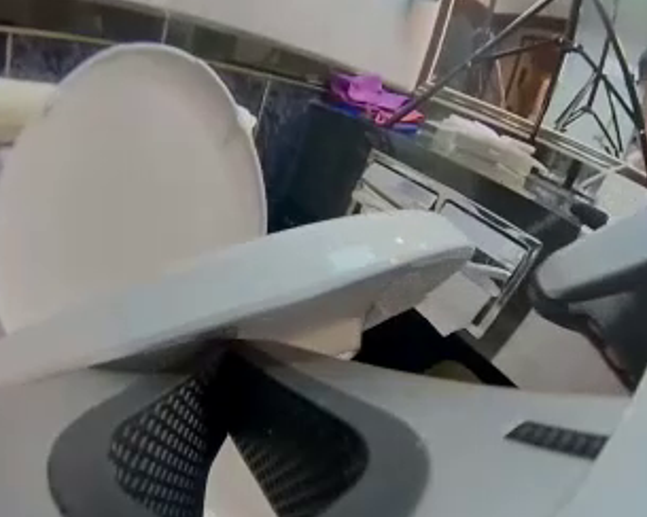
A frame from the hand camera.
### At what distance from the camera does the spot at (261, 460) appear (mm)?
Around 104 millimetres.

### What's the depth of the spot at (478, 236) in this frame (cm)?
Around 47.5 centimetres.

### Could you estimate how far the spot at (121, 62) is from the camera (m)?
Around 0.238 metres.

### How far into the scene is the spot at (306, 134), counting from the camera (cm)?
Around 68.5 centimetres.

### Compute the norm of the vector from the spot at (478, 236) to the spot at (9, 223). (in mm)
Around 589 millimetres.

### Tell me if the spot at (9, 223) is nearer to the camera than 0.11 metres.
No.

